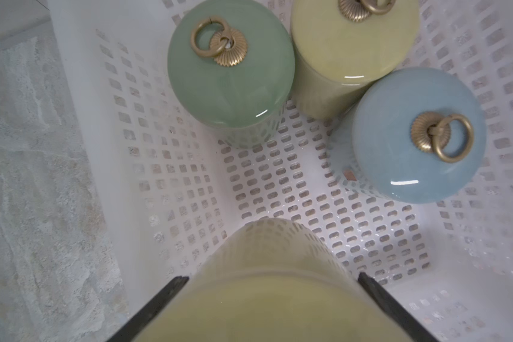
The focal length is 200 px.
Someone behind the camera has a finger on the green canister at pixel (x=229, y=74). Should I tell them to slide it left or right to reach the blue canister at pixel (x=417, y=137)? right
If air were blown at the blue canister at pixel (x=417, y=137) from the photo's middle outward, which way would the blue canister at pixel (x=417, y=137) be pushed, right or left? right
